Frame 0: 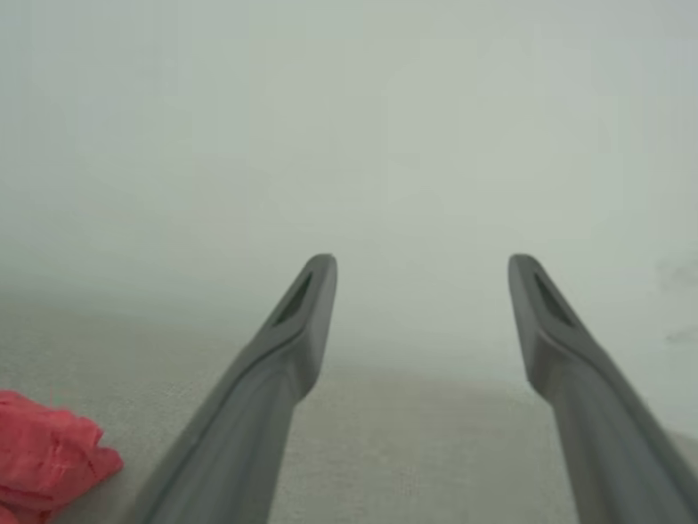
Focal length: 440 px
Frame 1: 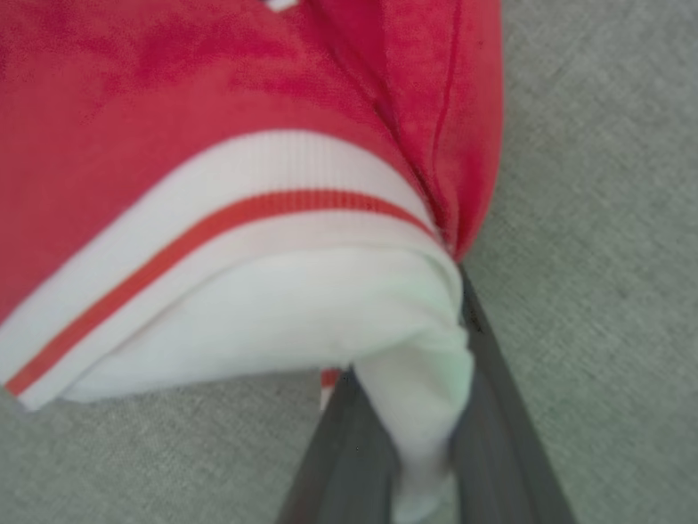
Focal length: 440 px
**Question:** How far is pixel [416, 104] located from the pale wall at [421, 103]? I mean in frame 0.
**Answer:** 0.7 centimeters

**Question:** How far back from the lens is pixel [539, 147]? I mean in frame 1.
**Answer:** 8.9 centimeters

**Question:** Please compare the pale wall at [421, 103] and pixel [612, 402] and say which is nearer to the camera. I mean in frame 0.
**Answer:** pixel [612, 402]

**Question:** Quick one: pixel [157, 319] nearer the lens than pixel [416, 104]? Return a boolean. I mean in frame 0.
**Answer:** false

